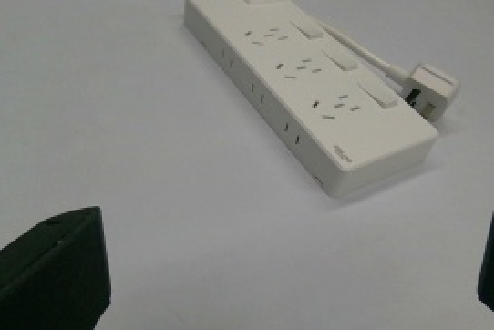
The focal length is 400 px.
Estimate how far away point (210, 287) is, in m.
0.197
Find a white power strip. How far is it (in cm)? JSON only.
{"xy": [347, 124], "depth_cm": 25.0}
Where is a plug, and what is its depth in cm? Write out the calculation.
Location: (431, 86)
Opposite edges: (412, 72), (447, 106)
Apparent size = sqrt((447 - 412)^2 + (106 - 72)^2) = 49 px
Actual size: about 3.5 cm
Distance = focal length * actual size / apparent size = 400 * 3.5 / 49 = 28.6 cm
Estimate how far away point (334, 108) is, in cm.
25.7
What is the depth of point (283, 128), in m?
0.262
